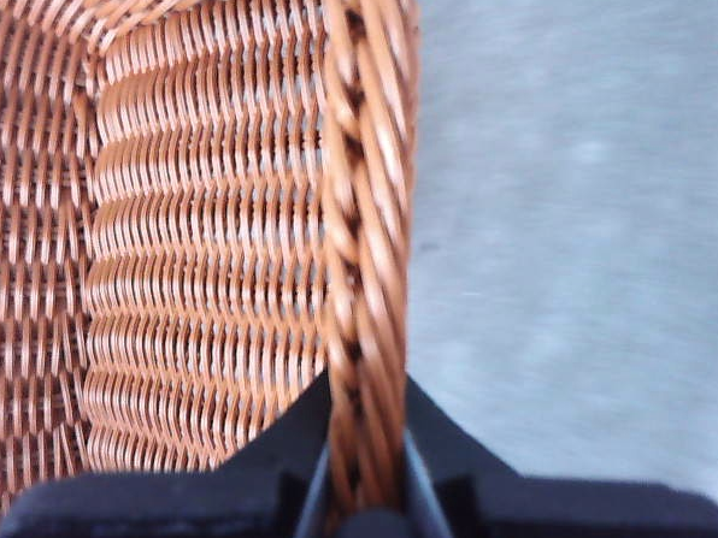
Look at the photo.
please estimate depth for the spot at (x=427, y=462)
(a) 0.147 metres
(b) 0.263 metres
(c) 0.472 metres
(d) 0.082 metres
d
Is the spot at (x=202, y=376) farther from the camera than the spot at (x=59, y=503)?
(a) Yes
(b) No
a
How far is the spot at (x=284, y=439) from where the picture was taken?
(a) 0.089 metres
(b) 0.187 metres
a
Measure the spot at (x=202, y=376) to the spot at (x=284, y=439), straight line.
(a) 0.131 metres
(b) 0.052 metres
(c) 0.083 metres
(d) 0.033 metres
a
Which is farther from the spot the photo was taken from, the spot at (x=370, y=214) or the spot at (x=299, y=94)?
(a) the spot at (x=299, y=94)
(b) the spot at (x=370, y=214)
a
Give the depth of the spot at (x=321, y=264) relative to the camera.
(a) 0.181 metres
(b) 0.330 metres
(c) 1.095 metres
(d) 0.602 metres
a
